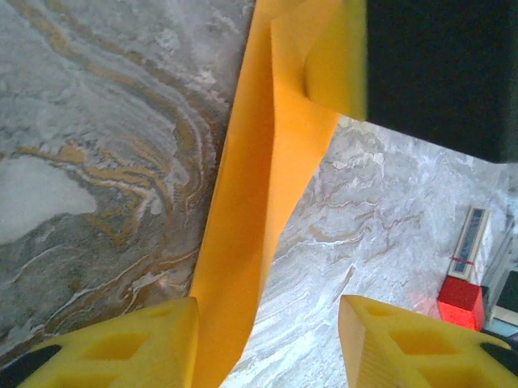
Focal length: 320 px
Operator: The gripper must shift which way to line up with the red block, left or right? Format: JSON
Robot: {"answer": "right"}
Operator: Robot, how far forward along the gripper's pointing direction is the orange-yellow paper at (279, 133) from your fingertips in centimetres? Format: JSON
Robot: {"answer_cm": 4.7}
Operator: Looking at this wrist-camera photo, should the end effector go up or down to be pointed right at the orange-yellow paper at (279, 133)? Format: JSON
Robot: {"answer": "up"}
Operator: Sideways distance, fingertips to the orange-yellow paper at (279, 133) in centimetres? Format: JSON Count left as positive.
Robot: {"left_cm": -0.4}
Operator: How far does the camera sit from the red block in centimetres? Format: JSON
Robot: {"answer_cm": 29.3}
